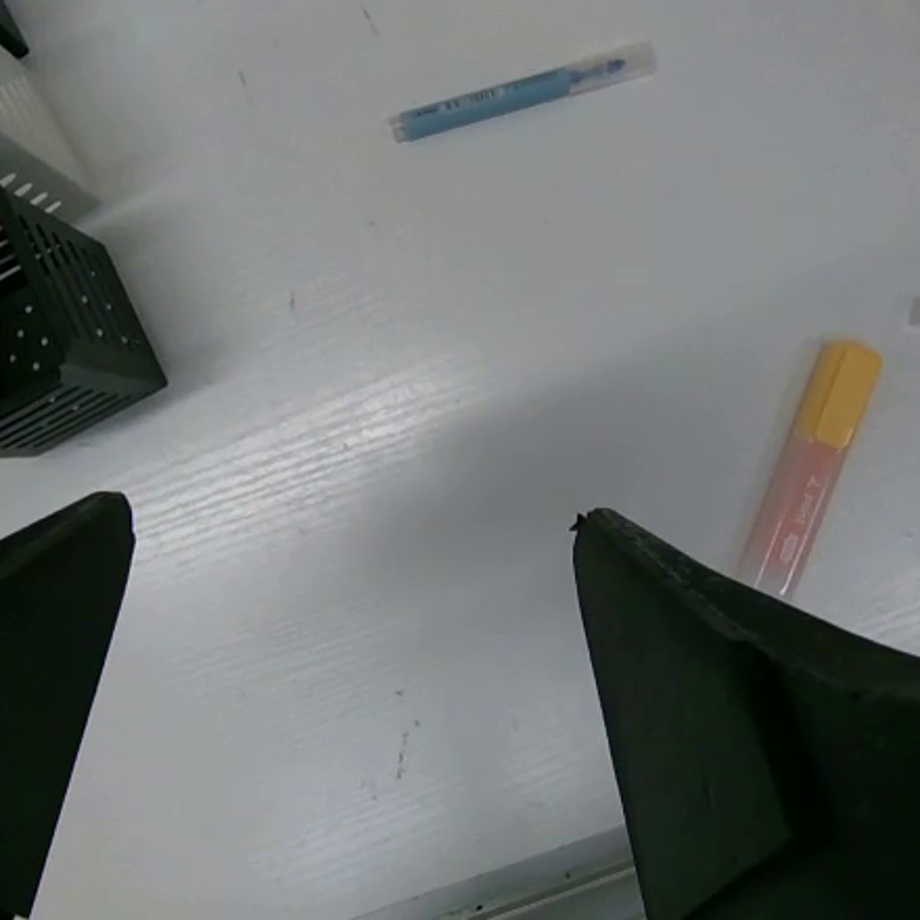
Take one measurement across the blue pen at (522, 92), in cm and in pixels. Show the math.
Actual size ≈ 12.0 cm
Edges: (394, 129), (653, 55)
Size in pixels = sqrt((653 - 394)^2 + (129 - 55)^2) = 269 px
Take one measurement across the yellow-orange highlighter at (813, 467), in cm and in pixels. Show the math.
Actual size ≈ 2.5 cm
Edges: (780, 455), (837, 477)
Size in pixels = sqrt((837 - 780)^2 + (477 - 455)^2) = 61 px
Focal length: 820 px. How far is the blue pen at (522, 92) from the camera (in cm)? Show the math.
Distance from the camera = focal length * actual size / size in pixels = 820 * 12.0 / 269 = 36.6 cm
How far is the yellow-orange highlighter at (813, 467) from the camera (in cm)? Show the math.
Distance from the camera = focal length * actual size / size in pixels = 820 * 2.5 / 61 = 33.6 cm
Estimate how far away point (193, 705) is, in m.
0.376
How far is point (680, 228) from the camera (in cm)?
36.2
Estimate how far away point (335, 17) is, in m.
0.376
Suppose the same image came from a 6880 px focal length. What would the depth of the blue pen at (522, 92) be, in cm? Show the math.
Distance from the camera = focal length * actual size / size in pixels = 6880 * 12.0 / 269 = 306.9 cm
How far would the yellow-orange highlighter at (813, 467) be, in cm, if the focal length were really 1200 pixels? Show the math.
Distance from the camera = focal length * actual size / size in pixels = 1200 * 2.5 / 61 = 49.2 cm
